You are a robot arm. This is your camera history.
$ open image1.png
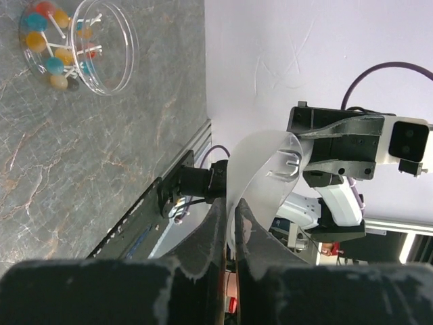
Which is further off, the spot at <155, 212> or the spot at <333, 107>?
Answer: The spot at <333, 107>.
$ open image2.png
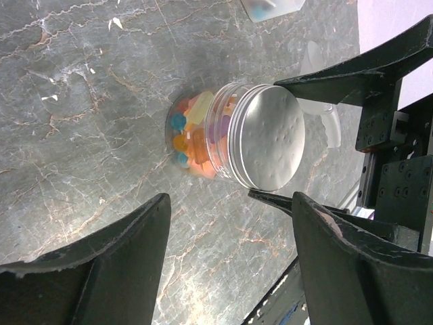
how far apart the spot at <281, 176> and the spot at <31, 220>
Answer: Roughly 0.173 m.
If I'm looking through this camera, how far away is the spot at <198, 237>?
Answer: Roughly 0.284 m.
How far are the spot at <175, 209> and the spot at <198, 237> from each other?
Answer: Roughly 0.043 m.
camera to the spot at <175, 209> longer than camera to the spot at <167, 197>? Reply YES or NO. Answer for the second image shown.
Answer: YES.
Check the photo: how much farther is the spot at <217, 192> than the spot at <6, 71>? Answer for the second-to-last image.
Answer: Roughly 0.353 m.
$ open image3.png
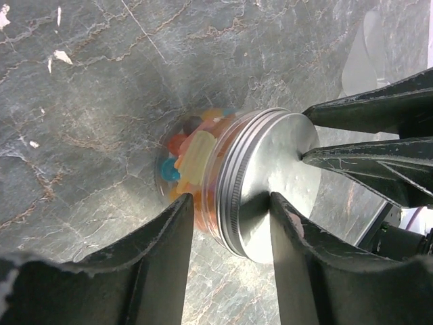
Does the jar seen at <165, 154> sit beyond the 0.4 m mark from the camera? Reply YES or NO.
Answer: NO.
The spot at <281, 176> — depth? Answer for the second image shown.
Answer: Roughly 0.234 m.
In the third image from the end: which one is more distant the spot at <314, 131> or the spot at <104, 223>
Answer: The spot at <104, 223>.
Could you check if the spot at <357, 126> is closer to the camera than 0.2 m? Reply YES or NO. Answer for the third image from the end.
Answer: NO.
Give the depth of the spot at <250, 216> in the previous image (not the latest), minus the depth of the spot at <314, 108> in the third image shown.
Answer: 0.186 m.
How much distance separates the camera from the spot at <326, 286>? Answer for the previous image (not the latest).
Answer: Roughly 0.092 m.
